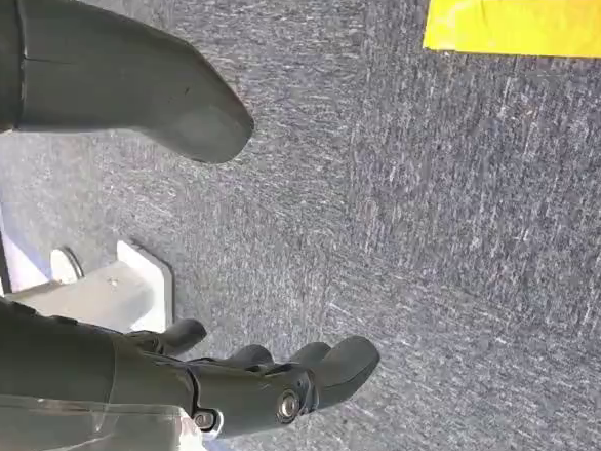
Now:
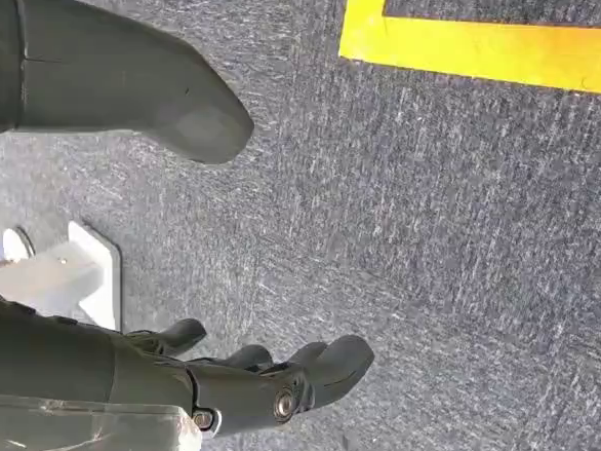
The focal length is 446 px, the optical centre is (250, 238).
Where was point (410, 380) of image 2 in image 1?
[521, 415]
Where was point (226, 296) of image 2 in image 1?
[291, 317]
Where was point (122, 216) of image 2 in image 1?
[173, 234]
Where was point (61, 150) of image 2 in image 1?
[106, 168]
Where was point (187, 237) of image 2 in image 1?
[245, 255]
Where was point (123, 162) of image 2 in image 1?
[173, 178]
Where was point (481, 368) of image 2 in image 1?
out of view
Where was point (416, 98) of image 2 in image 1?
[525, 88]
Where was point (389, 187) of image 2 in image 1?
[490, 193]
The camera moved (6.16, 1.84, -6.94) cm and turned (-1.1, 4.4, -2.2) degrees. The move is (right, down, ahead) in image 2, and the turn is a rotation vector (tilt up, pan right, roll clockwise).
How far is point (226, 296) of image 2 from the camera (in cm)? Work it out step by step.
Match in image 1: (291, 317)
Lens distortion: small
With the camera's turn undone = (291, 317) rotated by (1.1, -4.4, 2.2) degrees = (254, 309)
Parallax in x = 254 - 226 = 28 px
Pixels from centre = 254 - 250 = 4 px
Depth = (focal length * move right - pixels from centre * move ahead) / parallax = (446 * 6.16 - 4 * (-6.94)) / 28 = (2747.36 - (-27.76)) / 28 = 2775.12 / 28 = 99.1 cm
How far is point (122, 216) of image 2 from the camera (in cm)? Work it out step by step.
Match in image 1: (173, 234)
Lens distortion: small
With the camera's turn undone = (173, 234) rotated by (1.1, -4.4, 2.2) degrees = (138, 222)
Parallax in x = 138 - 122 = 16 px
Pixels from centre = 138 - 250 = -112 px
Depth = (focal length * move right - pixels from centre * move ahead) / parallax = (446 * 6.16 - (-112) * (-6.94)) / 16 = (2747.36 - 777.28) / 16 = 1970.08 / 16 = 123.1 cm
